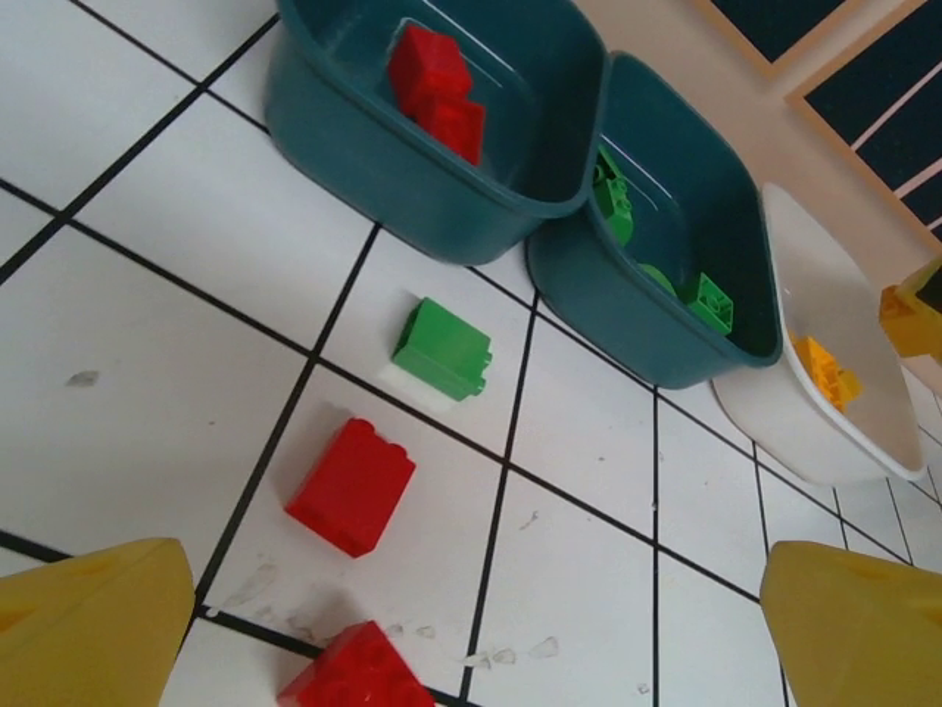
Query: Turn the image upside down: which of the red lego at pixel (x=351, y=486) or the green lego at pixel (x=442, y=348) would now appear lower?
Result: the green lego
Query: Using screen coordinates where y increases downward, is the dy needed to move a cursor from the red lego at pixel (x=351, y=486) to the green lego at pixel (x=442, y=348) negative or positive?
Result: negative
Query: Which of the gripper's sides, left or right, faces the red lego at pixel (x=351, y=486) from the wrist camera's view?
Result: left
